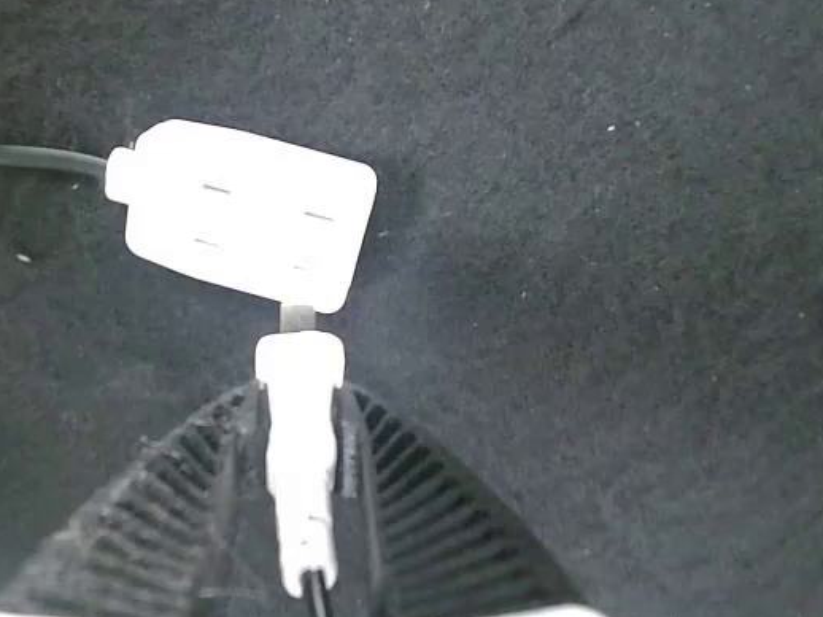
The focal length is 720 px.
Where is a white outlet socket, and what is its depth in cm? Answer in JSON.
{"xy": [248, 213], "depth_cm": 14.9}
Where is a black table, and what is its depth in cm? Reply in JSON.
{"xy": [637, 177], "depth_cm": 15.7}
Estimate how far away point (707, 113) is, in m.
0.151
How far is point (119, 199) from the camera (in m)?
0.153
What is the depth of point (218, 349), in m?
0.179
